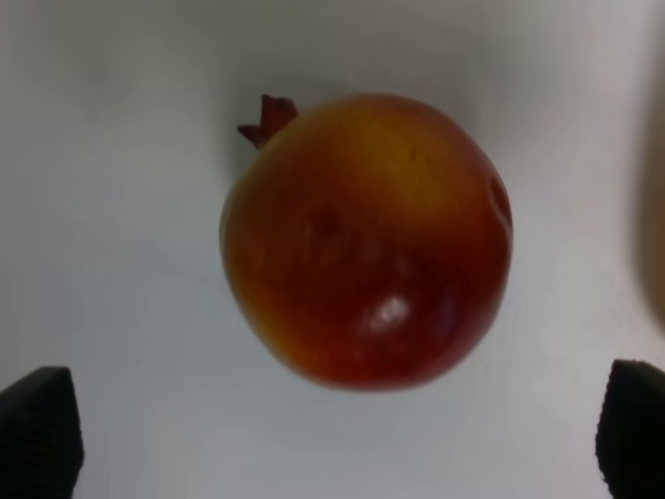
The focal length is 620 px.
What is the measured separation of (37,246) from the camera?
0.766ft

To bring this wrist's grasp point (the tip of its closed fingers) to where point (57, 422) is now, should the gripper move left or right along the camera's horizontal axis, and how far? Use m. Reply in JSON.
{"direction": "left", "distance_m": 0.050}

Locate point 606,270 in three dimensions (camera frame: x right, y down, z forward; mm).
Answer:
(89, 6, 204)

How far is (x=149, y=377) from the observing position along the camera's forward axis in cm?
24.3

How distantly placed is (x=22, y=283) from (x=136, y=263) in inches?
1.86

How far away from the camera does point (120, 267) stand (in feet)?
0.757

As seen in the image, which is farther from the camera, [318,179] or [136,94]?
[136,94]

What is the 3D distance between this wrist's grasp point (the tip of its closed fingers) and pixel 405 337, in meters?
0.030

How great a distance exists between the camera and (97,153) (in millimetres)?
219

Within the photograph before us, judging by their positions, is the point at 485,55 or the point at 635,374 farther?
the point at 485,55

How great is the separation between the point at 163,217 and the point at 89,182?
29 millimetres

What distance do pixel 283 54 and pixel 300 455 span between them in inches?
5.79

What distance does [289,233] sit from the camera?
0.467 ft

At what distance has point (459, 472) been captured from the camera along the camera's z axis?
23.3cm

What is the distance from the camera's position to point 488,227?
0.483ft

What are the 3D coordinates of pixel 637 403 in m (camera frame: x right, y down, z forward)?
(0.054, 0.026, 0.110)

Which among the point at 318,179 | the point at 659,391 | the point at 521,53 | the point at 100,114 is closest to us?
the point at 659,391

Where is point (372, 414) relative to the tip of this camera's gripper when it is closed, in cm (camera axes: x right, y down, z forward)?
(1.1, 2.9, 11.2)

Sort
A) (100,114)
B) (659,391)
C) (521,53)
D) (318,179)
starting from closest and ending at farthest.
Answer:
(659,391) < (318,179) < (521,53) < (100,114)

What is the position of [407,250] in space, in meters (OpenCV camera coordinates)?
(0.017, -0.001, 0.140)

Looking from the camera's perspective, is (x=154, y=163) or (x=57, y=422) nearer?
(x=57, y=422)

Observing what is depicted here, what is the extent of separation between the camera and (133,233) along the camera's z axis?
226 mm

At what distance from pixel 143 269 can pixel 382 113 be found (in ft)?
0.395

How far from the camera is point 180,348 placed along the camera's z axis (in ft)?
0.777

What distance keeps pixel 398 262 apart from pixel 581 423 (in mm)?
122

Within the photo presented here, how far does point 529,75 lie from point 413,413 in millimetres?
122

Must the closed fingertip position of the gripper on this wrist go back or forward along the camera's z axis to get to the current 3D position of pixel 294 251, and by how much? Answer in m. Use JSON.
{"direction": "forward", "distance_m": 0.023}
